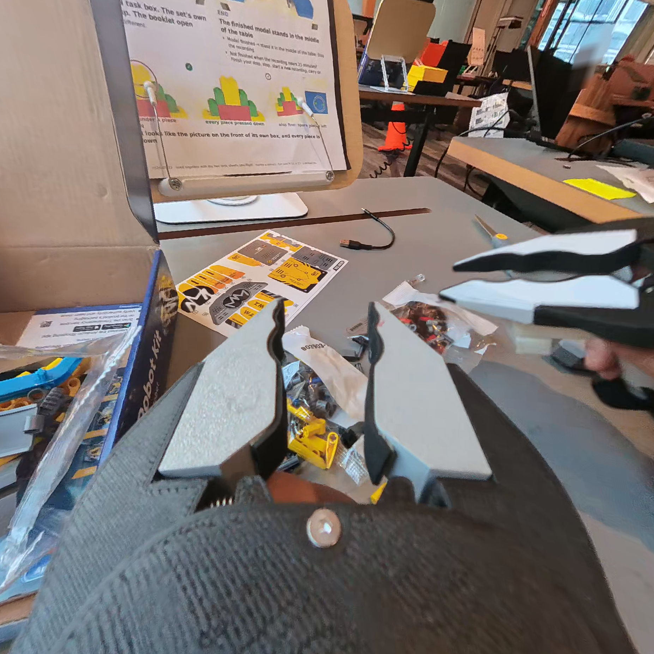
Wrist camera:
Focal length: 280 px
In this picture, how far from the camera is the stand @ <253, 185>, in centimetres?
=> 33.9
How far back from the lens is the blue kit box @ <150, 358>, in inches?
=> 7.3
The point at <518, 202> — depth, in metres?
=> 0.571
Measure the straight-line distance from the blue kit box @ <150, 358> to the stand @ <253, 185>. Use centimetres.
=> 24.5
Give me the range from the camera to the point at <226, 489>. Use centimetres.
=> 6.4
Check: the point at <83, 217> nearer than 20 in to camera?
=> Yep.
